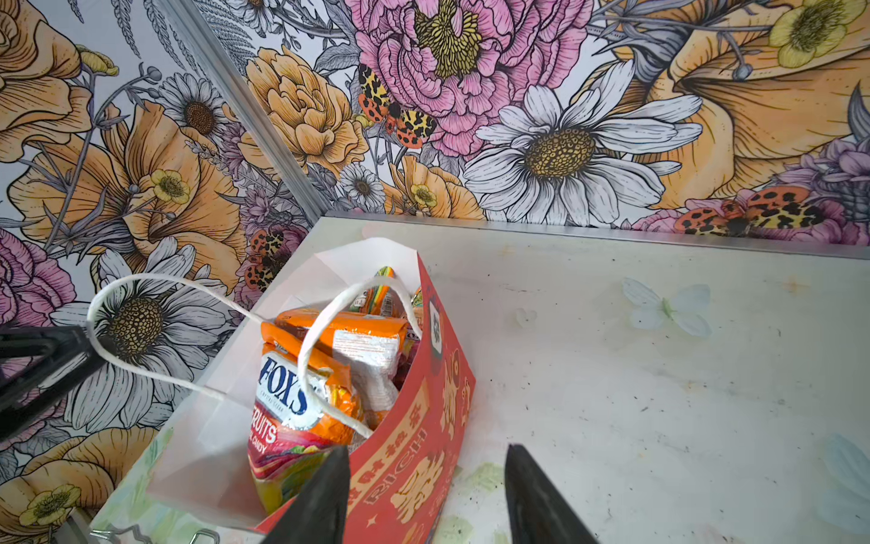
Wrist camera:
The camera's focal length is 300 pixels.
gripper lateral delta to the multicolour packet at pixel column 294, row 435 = 8.7 centimeters to the left.
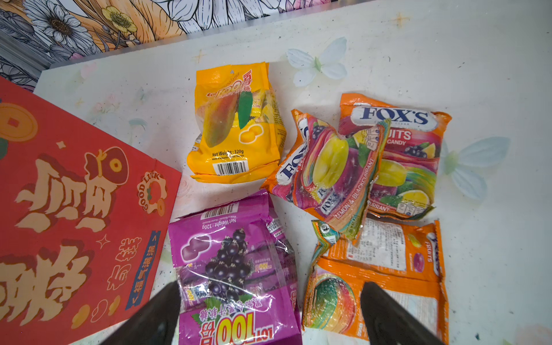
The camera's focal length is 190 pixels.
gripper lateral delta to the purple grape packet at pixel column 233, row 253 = 4.2 centimeters to the left.
